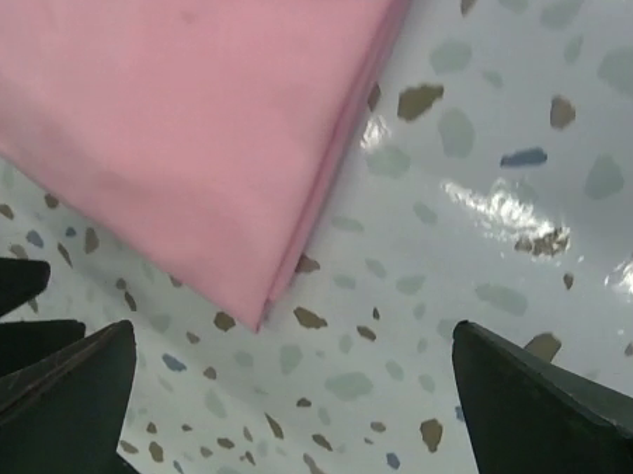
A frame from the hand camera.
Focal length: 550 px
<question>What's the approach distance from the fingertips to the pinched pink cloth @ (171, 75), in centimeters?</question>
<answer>15.6 cm</answer>
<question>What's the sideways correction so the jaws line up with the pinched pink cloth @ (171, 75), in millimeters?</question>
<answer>58 mm to the left</answer>
